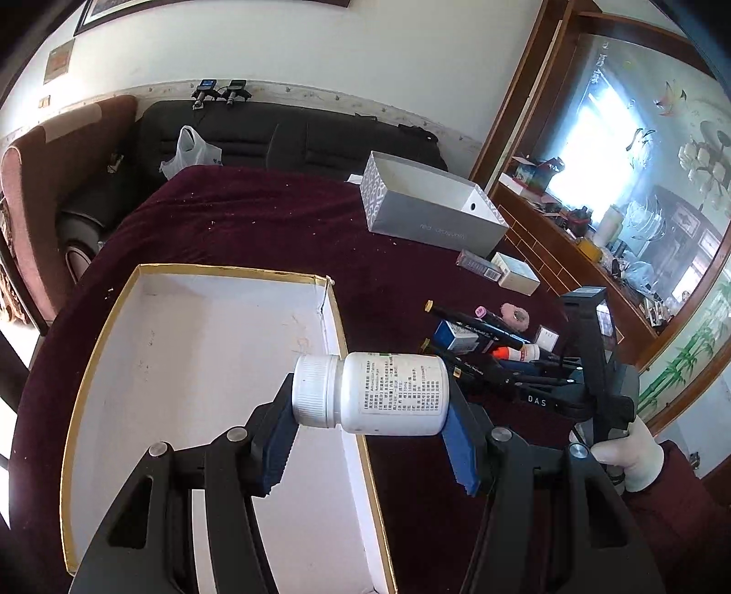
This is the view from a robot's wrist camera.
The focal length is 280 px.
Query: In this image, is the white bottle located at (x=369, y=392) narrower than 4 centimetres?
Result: yes
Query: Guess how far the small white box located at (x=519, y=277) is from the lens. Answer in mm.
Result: 511
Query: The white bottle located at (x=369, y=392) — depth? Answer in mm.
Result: 92
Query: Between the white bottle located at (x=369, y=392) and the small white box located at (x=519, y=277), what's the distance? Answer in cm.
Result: 53.1
